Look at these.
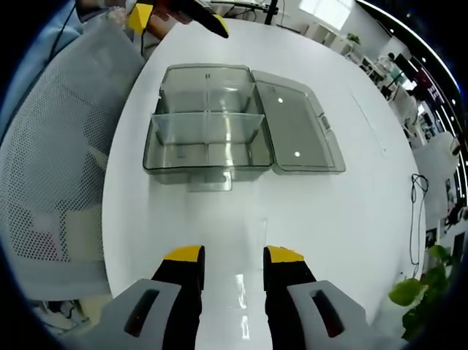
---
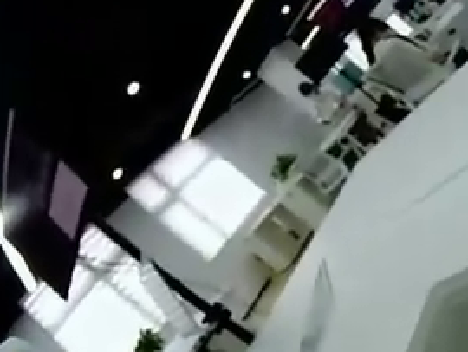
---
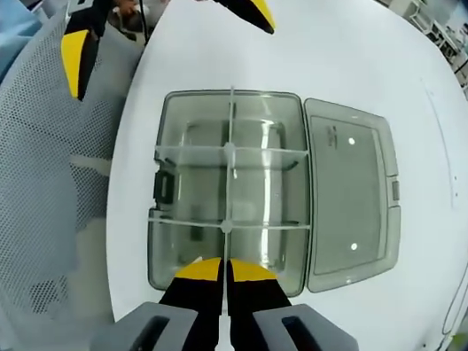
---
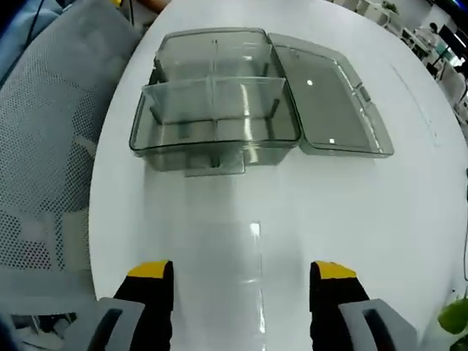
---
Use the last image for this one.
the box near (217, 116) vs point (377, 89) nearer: The box near (217, 116).
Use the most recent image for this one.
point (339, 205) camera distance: 14.6 cm.
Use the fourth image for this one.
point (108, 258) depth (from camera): 12.4 cm.
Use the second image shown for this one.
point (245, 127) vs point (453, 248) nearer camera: Point (453, 248).
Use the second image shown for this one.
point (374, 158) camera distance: 109.1 cm.
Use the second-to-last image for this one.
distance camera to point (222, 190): 17.5 cm.
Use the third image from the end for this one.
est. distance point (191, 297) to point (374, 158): 71.0 cm.
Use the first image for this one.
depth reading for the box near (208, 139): 18.0 cm.
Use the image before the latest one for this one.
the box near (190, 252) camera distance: 16.3 cm.
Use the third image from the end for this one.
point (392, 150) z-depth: 95.6 cm.
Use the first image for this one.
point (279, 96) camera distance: 20.0 cm.
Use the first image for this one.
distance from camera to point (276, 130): 17.6 cm.
